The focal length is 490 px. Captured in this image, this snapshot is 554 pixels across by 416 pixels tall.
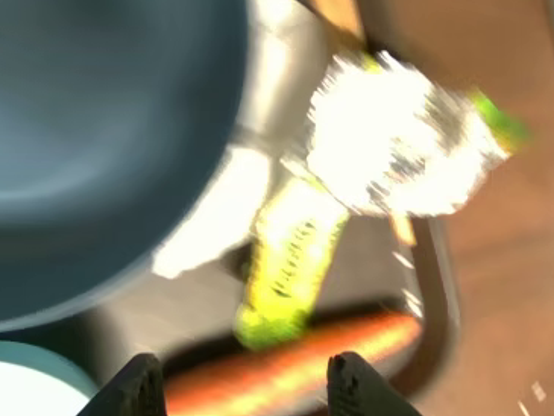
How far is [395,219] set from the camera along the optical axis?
258 mm

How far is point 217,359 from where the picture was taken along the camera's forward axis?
0.794 ft

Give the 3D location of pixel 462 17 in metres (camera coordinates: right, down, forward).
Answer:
(0.095, -0.098, 0.257)

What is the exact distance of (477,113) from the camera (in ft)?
0.838

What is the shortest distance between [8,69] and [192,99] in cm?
8.0

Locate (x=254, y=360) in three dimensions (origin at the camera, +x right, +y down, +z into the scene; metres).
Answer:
(-0.011, 0.071, 0.230)

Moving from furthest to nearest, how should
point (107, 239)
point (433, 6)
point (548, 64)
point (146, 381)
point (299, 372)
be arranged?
point (548, 64), point (433, 6), point (299, 372), point (107, 239), point (146, 381)

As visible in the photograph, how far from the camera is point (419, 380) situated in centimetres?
26.6

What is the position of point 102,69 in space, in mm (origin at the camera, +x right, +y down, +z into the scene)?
(-77, -61, 211)

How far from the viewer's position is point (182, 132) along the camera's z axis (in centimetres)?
20.8

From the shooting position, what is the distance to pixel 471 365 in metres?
0.284

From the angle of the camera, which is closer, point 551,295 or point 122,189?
point 122,189

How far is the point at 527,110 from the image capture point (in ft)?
0.899

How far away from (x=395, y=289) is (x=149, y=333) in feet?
0.419

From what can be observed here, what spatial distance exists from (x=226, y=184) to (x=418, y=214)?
9.8 cm

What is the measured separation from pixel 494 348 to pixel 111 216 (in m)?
0.222

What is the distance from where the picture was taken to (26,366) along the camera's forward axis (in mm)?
182

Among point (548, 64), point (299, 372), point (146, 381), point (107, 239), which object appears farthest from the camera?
point (548, 64)

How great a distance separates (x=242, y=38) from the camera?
19.8 centimetres

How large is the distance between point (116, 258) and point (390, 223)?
0.140m

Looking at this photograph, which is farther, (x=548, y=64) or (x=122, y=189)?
(x=548, y=64)

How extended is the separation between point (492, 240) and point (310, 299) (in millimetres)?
109

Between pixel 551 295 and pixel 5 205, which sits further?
pixel 551 295
